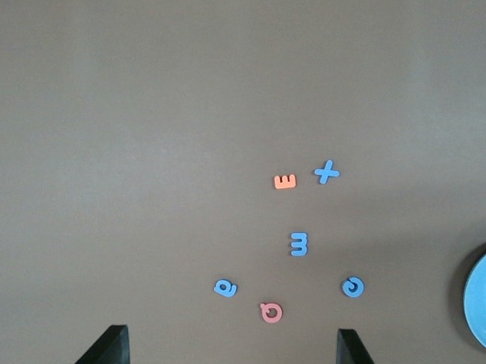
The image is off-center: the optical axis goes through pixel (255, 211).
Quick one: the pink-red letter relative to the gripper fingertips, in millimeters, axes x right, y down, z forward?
(36, 102, 414)
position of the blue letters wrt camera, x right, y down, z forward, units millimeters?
(69, 51, 565)
